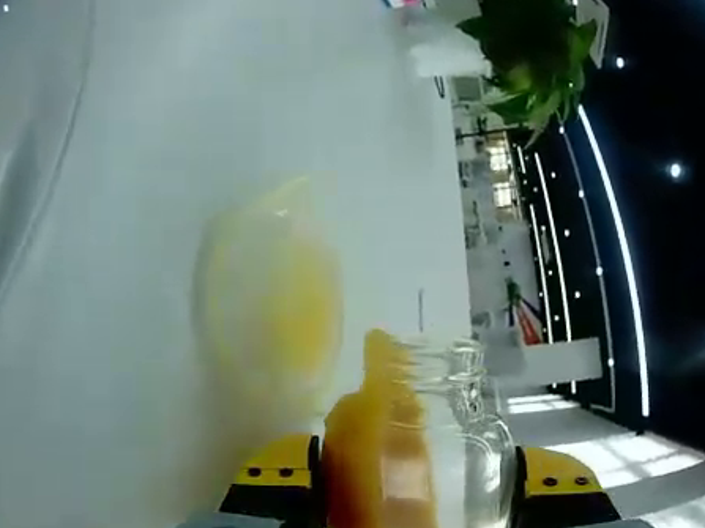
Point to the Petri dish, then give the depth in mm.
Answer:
(268, 306), 127 mm

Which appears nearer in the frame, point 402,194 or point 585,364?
point 402,194

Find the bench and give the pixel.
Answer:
(144, 84)

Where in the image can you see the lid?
(16, 200)

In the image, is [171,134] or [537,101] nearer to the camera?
[171,134]

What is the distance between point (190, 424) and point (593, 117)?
4.993 meters

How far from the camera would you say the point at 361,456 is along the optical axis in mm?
79

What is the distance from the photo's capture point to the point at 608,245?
12.276 ft

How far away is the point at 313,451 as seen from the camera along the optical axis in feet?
0.293

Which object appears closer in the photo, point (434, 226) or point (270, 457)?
point (270, 457)

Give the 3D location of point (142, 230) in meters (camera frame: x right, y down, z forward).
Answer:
(-0.058, -0.010, 0.078)

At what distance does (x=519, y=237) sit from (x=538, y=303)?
115.0cm

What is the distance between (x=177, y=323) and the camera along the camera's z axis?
3.40 inches

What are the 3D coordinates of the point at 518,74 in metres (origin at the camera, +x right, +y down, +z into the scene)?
(0.210, -0.268, 0.367)

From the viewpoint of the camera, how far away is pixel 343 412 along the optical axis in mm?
92

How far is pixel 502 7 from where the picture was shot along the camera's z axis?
0.341m

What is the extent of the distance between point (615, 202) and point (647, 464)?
9.763 ft

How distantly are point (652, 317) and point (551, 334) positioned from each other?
86.56 inches

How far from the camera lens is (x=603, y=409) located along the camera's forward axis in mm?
3812

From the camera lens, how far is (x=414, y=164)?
421mm
